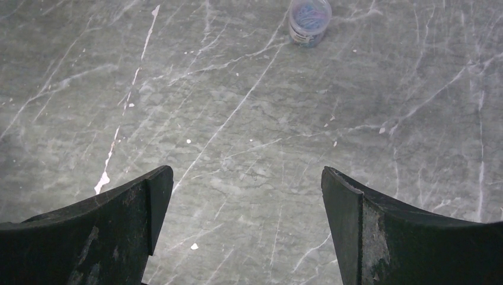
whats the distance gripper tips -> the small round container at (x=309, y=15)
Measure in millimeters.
311 mm
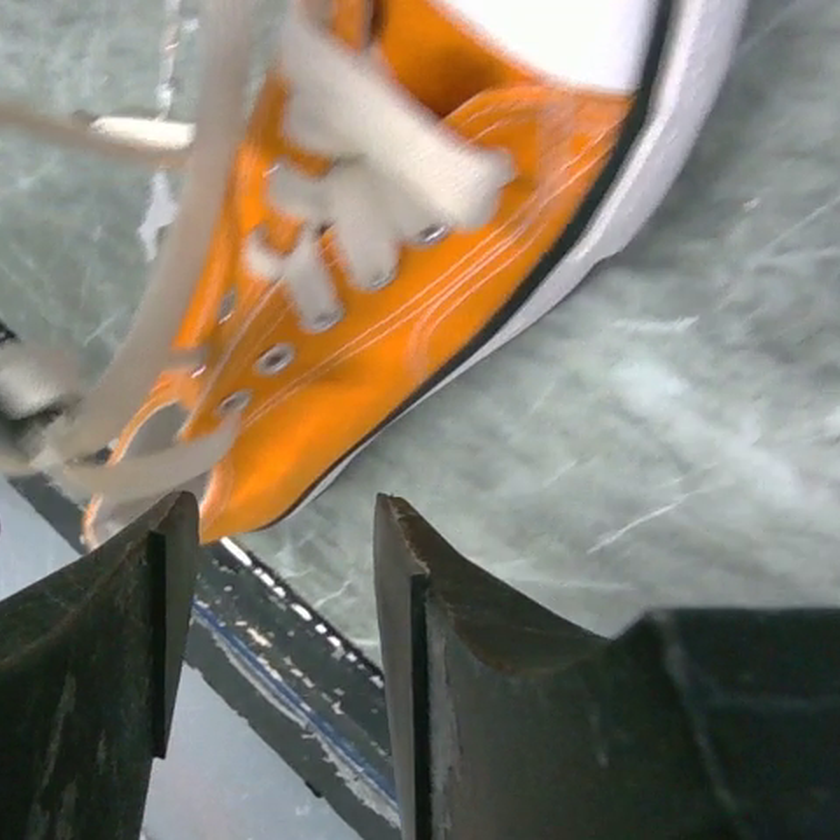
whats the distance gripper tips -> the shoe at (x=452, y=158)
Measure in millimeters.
72 mm
